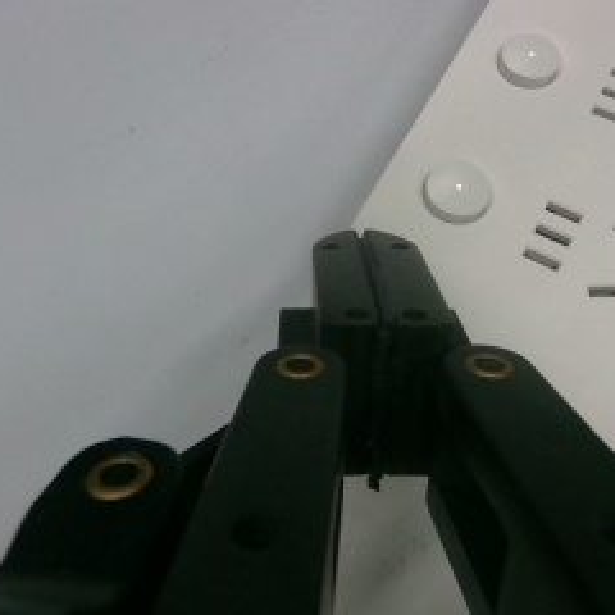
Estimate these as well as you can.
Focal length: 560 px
Edge to edge, the round button at (529, 57) spans 15 mm.
The round button at (529, 57) is at a depth of 135 mm.
